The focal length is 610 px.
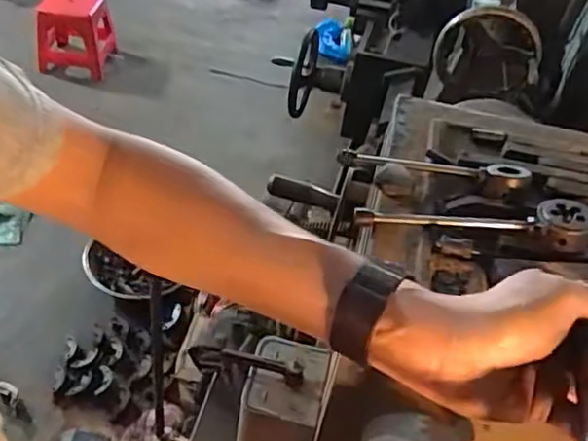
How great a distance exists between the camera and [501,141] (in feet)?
2.105

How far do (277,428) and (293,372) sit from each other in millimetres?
57

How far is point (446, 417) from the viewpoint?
0.452 meters

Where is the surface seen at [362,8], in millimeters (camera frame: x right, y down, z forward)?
(173, -539, 1580)

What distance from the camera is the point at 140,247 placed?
364 millimetres

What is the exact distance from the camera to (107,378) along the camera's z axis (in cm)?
152.0

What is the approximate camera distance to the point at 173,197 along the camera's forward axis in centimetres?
35.9

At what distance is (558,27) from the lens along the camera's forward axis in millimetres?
1096

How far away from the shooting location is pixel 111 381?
1.525 m

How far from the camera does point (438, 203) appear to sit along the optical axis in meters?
0.564

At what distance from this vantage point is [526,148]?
24.94 inches

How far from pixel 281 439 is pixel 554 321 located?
1.243ft

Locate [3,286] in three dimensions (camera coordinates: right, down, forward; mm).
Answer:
(-815, 186, 1683)

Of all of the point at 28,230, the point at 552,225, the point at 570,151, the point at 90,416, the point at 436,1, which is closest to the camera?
the point at 552,225

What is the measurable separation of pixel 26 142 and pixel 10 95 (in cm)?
2.5

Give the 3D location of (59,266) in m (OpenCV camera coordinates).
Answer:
(-0.689, 0.135, 1.774)

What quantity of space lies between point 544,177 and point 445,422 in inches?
10.62

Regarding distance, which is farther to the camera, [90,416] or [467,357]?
[90,416]

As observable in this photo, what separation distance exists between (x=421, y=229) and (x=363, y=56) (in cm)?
99.7

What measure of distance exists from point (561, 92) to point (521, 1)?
166.6cm

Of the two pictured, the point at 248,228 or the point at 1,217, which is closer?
the point at 248,228

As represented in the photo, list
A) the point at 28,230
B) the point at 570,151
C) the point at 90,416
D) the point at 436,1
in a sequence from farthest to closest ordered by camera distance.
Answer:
the point at 28,230 → the point at 90,416 → the point at 436,1 → the point at 570,151
